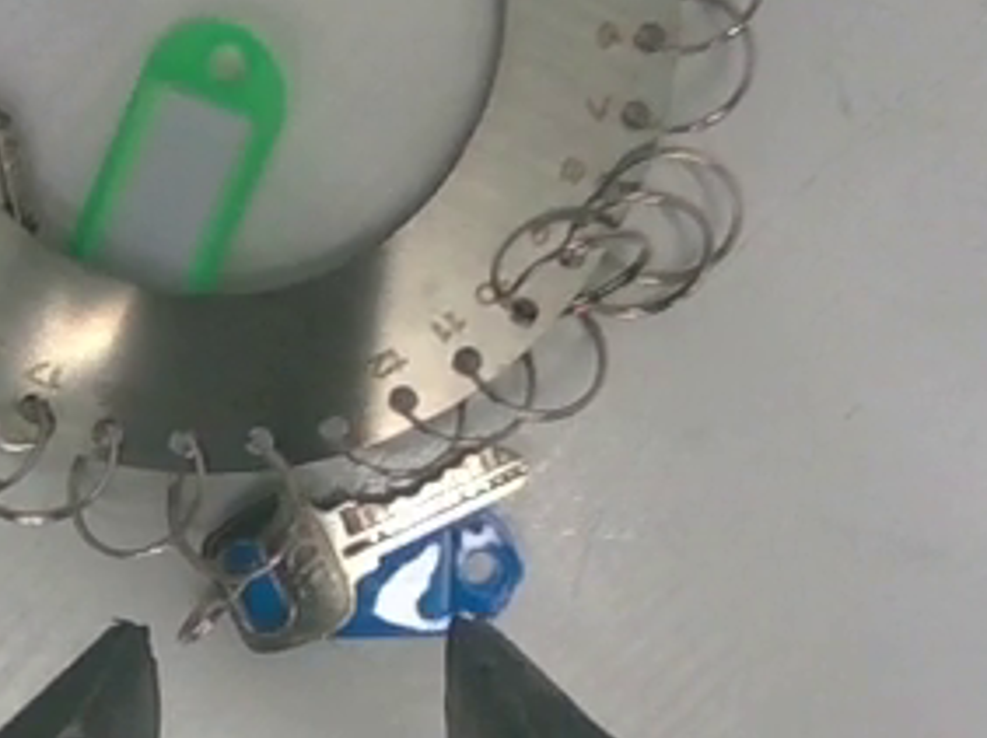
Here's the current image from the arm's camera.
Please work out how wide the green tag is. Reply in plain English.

Approximately 2cm.

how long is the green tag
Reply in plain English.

That's around 4cm.

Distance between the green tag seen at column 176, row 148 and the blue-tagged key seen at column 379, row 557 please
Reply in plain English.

Best guess: 7cm.

